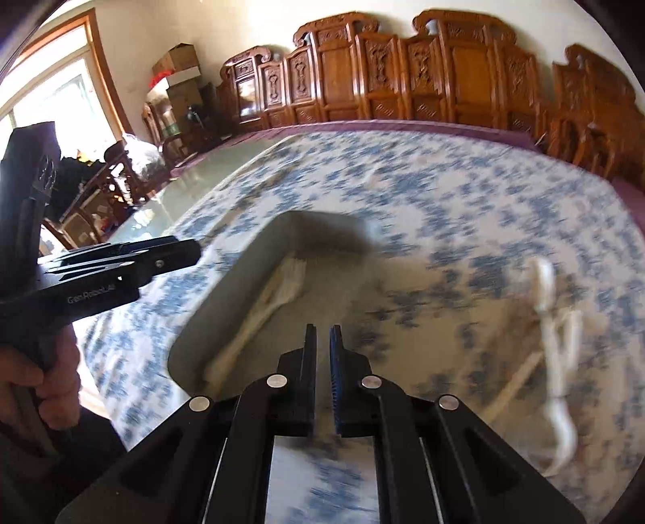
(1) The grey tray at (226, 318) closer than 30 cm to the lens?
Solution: yes
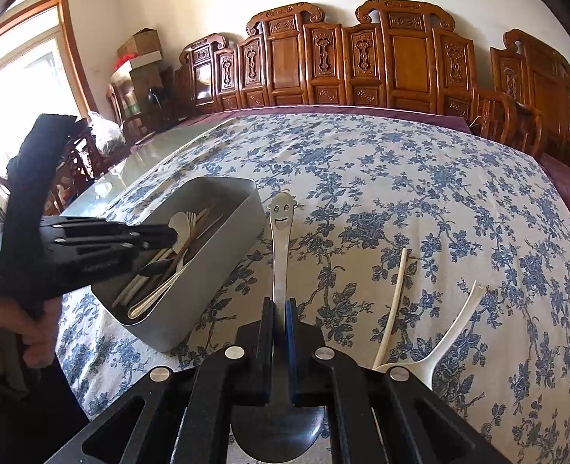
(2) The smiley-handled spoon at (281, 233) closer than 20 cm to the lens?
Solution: yes
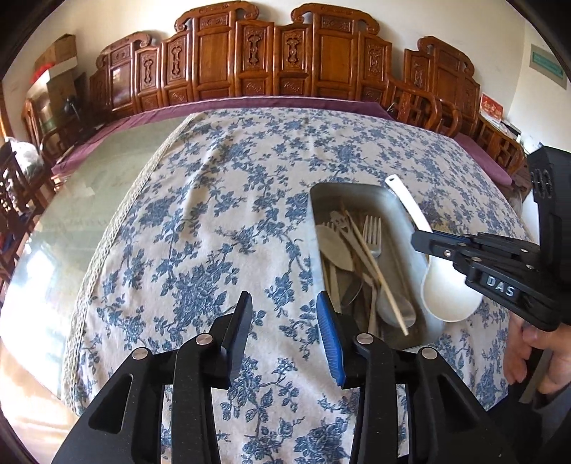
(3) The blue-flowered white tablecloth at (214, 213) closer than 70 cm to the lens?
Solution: yes
